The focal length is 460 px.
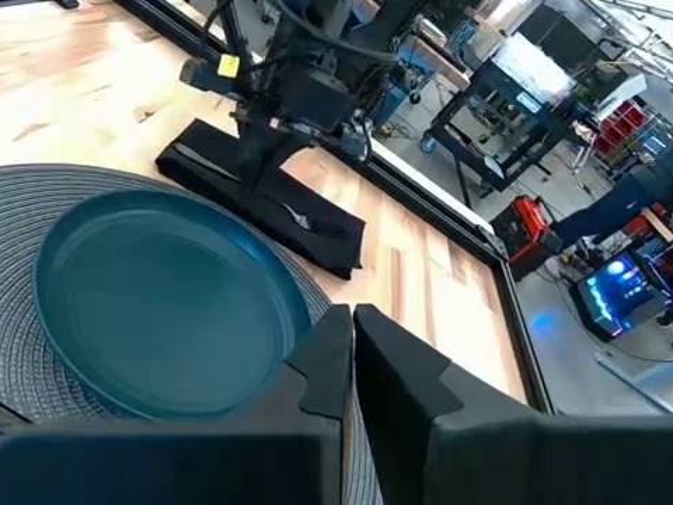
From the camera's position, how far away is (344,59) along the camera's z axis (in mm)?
368

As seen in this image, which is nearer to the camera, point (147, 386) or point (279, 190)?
point (147, 386)

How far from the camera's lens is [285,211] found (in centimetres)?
48.2

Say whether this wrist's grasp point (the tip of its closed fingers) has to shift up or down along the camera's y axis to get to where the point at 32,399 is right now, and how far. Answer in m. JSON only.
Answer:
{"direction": "down", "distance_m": 0.058}

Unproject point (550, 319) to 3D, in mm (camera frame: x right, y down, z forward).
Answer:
(1198, 375, 2639)

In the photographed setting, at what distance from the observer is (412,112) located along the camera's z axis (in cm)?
369.5

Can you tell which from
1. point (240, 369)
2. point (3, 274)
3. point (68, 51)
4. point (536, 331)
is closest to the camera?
point (3, 274)

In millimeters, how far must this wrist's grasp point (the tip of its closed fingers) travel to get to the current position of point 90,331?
220

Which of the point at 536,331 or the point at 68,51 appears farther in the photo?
the point at 536,331

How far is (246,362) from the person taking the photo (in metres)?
0.321

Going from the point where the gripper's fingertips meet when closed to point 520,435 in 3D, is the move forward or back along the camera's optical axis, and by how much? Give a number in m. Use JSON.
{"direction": "back", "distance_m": 0.069}

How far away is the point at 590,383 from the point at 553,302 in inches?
23.39

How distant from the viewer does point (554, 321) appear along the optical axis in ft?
8.683

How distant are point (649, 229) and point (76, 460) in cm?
364.5

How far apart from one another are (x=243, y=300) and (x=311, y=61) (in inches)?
7.94

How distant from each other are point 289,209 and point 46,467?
18.13 inches

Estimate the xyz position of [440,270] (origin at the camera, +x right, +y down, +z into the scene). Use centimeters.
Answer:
(14.1, 2.4, 63.2)

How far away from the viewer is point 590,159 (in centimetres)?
412.1

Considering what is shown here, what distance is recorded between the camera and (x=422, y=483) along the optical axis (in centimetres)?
6.2

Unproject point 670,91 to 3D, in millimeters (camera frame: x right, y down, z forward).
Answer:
(2706, -1303, 3864)

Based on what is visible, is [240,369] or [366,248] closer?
[240,369]

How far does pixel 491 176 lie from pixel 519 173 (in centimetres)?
22.2

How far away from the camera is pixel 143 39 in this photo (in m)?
0.578

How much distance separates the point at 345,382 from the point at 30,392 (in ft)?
0.759

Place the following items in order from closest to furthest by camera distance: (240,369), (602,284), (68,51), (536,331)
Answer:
1. (240,369)
2. (68,51)
3. (536,331)
4. (602,284)

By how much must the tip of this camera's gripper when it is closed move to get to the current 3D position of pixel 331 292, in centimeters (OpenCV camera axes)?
(-0.8, 2.1, 34.1)

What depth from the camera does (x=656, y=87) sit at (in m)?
3.909
